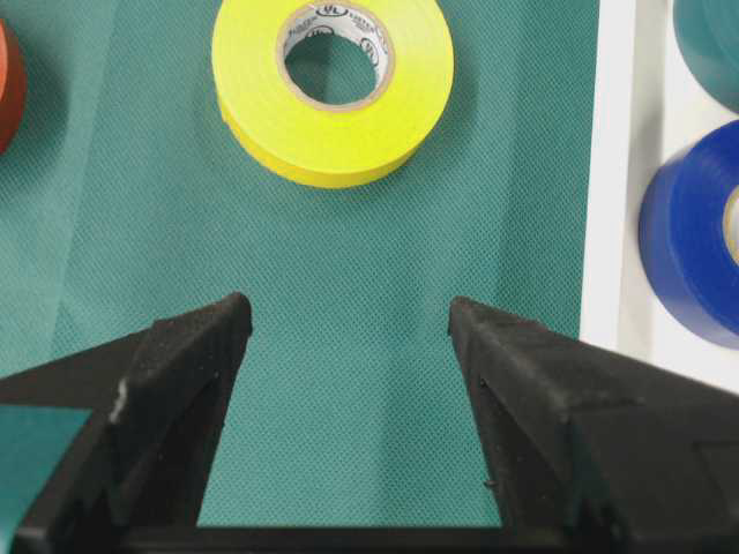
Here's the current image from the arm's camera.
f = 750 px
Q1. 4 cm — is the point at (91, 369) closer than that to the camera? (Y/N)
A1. N

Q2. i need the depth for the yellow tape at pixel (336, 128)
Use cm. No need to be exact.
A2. It's roughly 22 cm from the lens.

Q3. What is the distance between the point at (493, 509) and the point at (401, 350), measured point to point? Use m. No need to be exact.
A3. Somewhere around 0.06 m.

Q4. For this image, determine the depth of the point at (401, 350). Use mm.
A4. Maybe 237 mm.

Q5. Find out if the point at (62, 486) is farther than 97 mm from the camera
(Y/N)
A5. N

